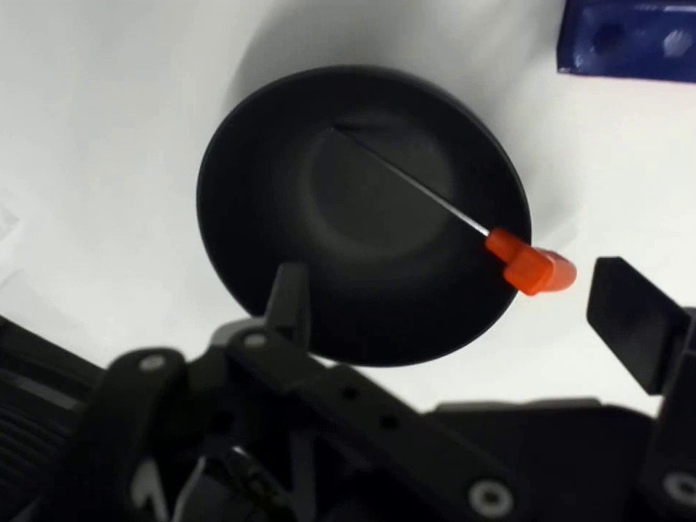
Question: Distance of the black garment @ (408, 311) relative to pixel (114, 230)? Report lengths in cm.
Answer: No black garment in view

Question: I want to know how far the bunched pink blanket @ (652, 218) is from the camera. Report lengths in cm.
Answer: Not visible

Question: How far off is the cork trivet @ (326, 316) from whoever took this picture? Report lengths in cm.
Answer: Not in view

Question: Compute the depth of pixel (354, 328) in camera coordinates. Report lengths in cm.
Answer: 24.8 centimetres

